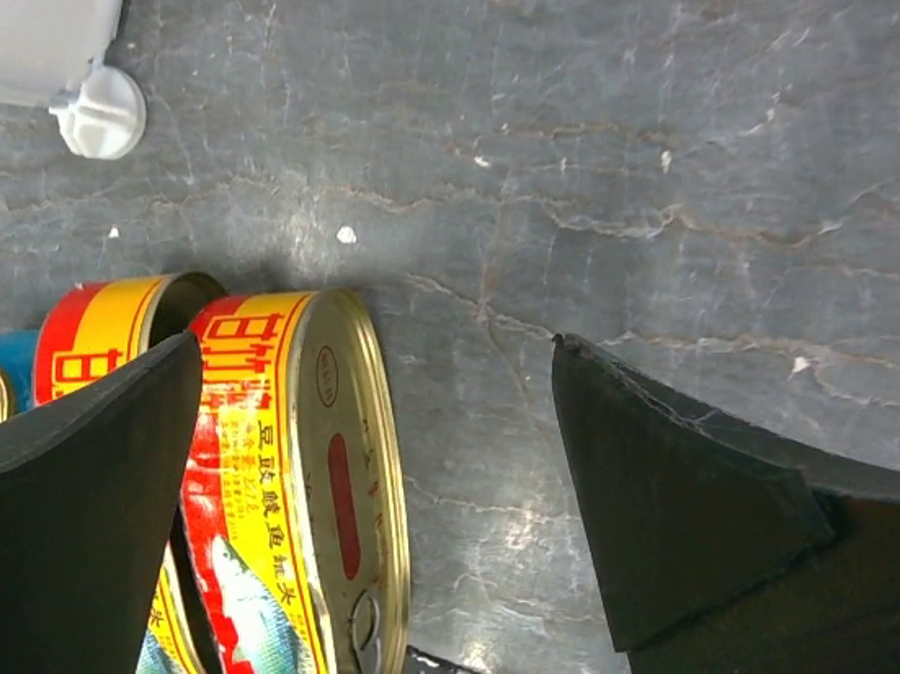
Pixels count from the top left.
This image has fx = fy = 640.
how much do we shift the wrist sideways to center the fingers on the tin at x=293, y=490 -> Something like 0.023 metres left.
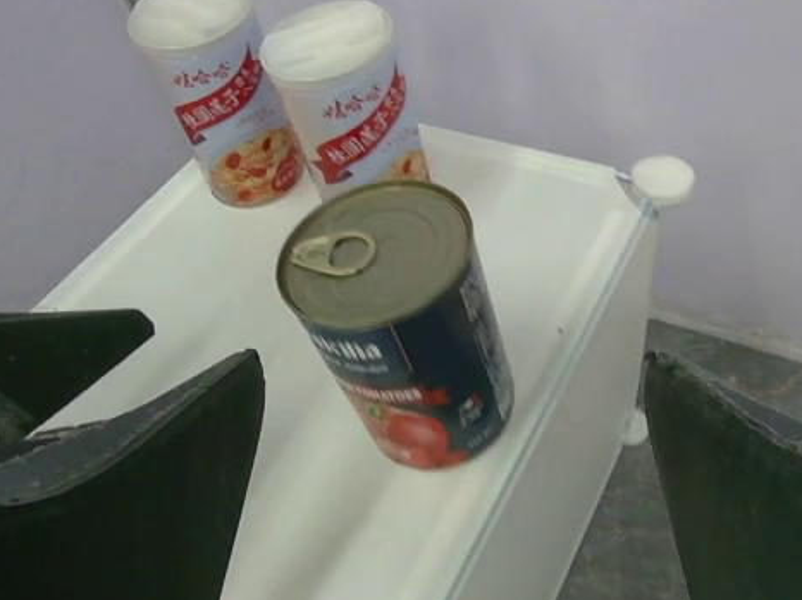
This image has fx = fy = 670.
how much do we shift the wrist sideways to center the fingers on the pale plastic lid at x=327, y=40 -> Something like 0.060 metres left.
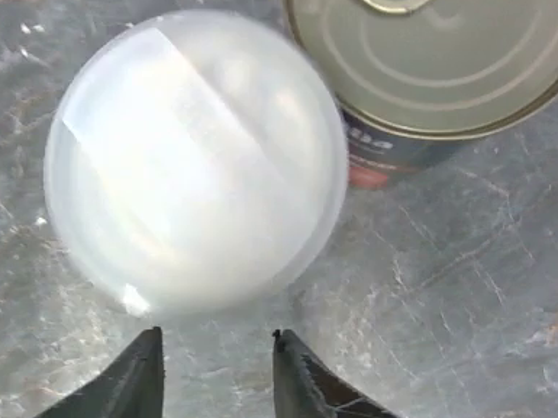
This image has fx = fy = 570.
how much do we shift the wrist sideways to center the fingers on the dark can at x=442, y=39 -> Something like 0.053 metres right.
